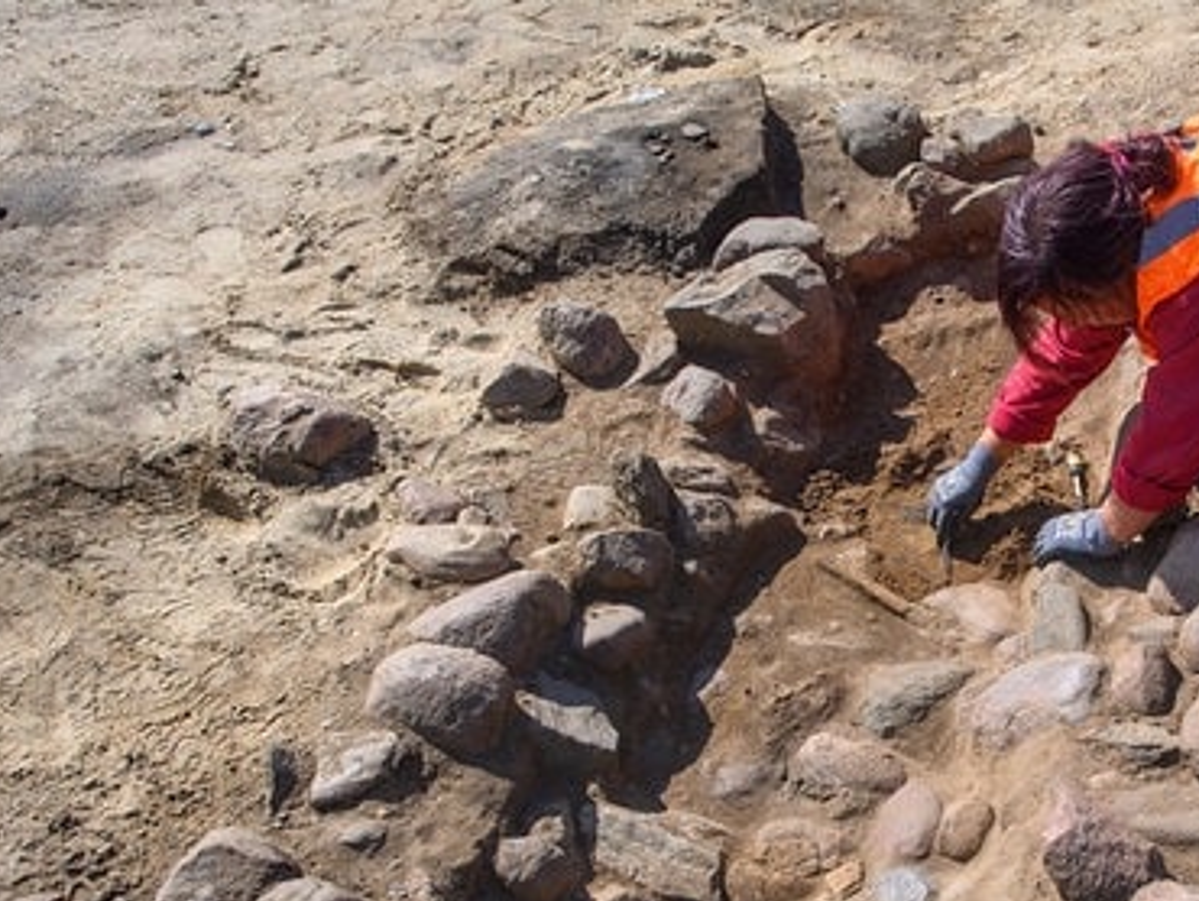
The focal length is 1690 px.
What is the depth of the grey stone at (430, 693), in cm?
303.5
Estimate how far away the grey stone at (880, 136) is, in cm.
464.1
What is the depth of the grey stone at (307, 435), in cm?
371.3
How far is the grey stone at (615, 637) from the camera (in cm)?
330.1
